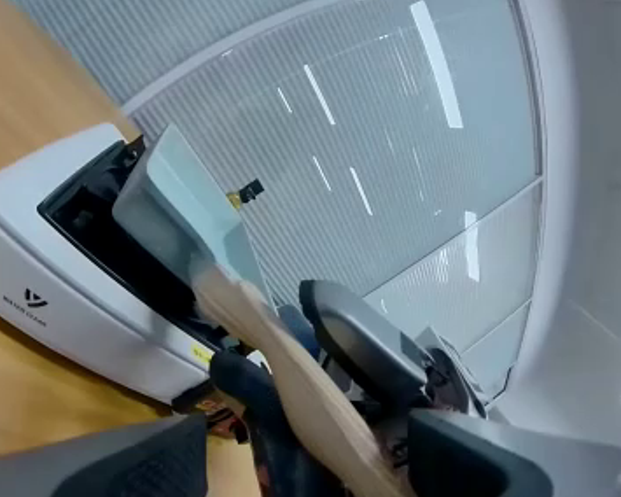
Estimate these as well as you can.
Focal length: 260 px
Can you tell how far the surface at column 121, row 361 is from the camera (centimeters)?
In camera coordinates, the surface at column 121, row 361 has a depth of 15.0 centimeters.
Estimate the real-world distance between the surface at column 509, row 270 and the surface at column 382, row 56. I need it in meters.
Between the surface at column 509, row 270 and the surface at column 382, row 56, the distance is 1.491 meters.
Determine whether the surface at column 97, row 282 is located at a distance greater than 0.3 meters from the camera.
Nope
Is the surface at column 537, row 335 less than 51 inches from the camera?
Nope
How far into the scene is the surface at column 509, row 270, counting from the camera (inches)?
In camera coordinates, the surface at column 509, row 270 has a depth of 58.4 inches.
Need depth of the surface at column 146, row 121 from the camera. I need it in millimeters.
Along the camera's viewing axis, the surface at column 146, row 121 is 700 millimeters out.
